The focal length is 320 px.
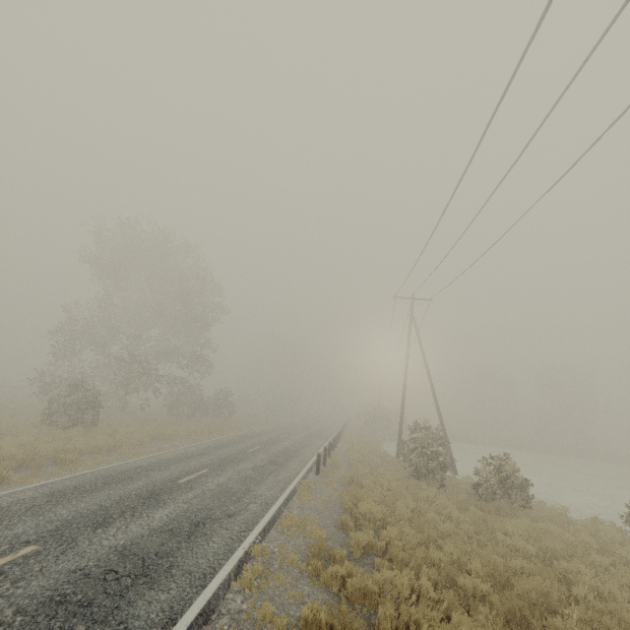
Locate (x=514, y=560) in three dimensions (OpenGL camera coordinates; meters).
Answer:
(4.89, -6.03, -7.73)

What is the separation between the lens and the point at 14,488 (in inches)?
377

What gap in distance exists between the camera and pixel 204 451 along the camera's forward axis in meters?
17.0

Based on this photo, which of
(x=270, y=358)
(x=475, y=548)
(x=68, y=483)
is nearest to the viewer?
(x=475, y=548)

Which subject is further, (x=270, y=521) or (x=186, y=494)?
(x=186, y=494)

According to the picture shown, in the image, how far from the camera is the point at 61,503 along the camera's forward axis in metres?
8.32

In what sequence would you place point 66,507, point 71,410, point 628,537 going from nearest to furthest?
point 66,507, point 628,537, point 71,410

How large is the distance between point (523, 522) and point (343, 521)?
6.39 metres

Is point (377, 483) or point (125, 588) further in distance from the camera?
point (377, 483)

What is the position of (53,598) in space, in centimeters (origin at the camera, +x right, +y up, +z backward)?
(-404, -438, -487)

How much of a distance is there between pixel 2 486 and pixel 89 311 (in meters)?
28.3

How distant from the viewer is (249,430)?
28.5m

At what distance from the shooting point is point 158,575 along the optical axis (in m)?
5.80

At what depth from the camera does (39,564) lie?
18.5 feet

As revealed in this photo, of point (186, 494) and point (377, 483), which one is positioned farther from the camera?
point (377, 483)

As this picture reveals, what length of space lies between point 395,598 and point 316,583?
5.23 feet

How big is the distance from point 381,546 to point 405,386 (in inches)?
610

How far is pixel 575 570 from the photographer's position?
769 centimetres

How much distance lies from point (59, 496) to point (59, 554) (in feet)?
12.1

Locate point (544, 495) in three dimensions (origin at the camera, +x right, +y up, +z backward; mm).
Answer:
(13385, -10519, -18344)

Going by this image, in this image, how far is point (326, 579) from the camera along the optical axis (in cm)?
648

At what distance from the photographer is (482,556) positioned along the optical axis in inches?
306
